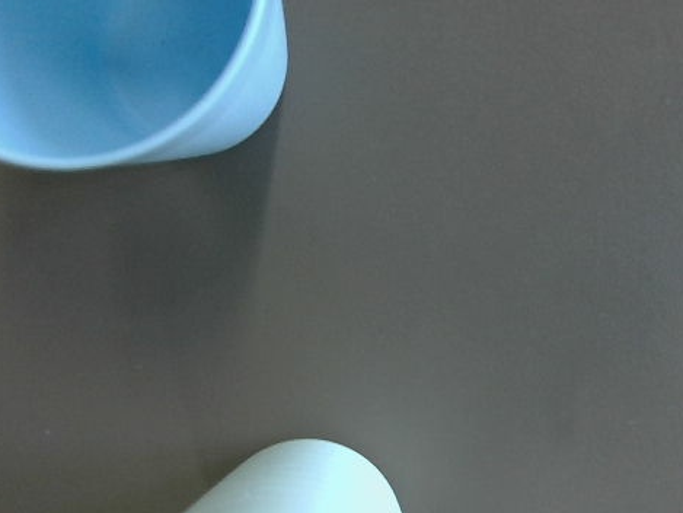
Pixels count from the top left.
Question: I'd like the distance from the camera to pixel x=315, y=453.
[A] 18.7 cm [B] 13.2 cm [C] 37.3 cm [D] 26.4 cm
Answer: A

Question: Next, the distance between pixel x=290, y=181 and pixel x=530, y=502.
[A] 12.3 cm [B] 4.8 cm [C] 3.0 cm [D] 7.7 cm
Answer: A

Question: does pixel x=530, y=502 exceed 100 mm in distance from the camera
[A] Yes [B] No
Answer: A

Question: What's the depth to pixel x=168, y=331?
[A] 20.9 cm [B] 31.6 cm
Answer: A

